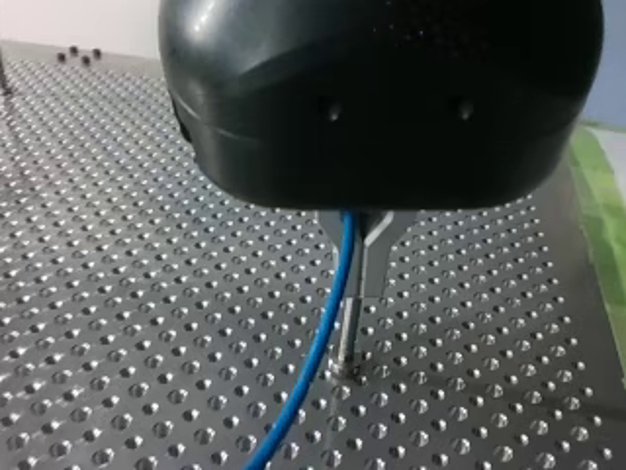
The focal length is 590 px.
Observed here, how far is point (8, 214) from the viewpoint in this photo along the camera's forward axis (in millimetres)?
420

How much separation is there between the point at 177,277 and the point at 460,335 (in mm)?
178

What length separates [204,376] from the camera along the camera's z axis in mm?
306

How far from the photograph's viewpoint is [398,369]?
0.322 metres

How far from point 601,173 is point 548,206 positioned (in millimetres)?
103

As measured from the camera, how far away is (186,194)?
0.462m

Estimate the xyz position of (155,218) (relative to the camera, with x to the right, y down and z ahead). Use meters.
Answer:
(-0.114, -0.012, 0.430)

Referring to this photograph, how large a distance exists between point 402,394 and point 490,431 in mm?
46

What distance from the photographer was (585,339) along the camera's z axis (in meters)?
0.354

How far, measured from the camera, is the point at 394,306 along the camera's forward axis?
1.200ft

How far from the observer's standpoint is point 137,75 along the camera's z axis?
67.6 centimetres

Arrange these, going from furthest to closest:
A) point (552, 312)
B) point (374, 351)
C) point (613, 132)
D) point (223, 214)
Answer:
point (613, 132) > point (223, 214) > point (552, 312) > point (374, 351)

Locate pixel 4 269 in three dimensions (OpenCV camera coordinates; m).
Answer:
(-0.189, 0.021, 0.367)

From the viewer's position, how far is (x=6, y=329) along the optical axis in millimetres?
324

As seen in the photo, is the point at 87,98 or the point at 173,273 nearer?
the point at 173,273

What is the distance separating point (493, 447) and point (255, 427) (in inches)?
4.52

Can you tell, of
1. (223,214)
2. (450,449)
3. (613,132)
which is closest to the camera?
(450,449)

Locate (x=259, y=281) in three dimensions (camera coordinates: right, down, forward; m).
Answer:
(-0.035, 0.030, 0.380)

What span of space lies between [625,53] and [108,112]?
60.1 centimetres

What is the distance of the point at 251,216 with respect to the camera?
1.449 feet

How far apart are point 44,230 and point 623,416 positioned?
0.371 metres

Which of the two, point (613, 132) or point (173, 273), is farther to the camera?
point (613, 132)
